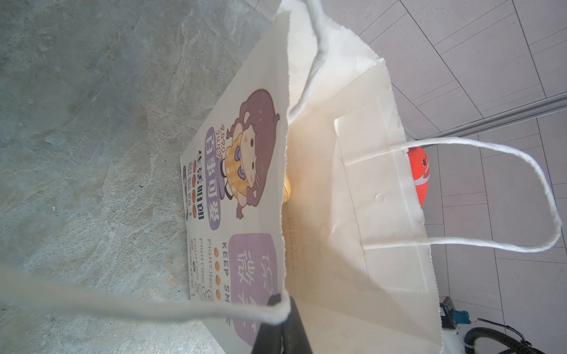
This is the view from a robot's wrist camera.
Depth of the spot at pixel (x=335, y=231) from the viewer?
25.2 centimetres.
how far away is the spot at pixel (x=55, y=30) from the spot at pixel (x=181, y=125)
17.5 centimetres.
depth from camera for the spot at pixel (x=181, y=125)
33.3 centimetres.
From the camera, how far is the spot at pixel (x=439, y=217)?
81.3 centimetres.
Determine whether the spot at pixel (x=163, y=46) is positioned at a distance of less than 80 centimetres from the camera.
Yes.
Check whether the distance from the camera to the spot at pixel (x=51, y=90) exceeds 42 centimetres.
No.
